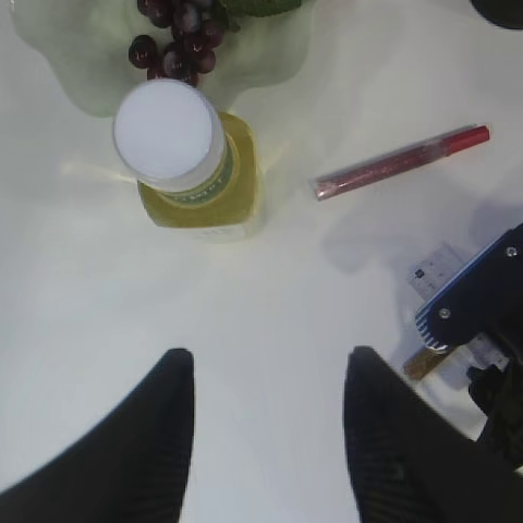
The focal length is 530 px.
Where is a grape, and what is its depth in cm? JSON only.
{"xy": [144, 49], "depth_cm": 37.8}
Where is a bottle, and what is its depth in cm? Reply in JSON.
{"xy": [187, 153], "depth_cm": 19.8}
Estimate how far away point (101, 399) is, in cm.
39.5
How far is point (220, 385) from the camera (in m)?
0.39
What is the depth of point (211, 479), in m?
0.39
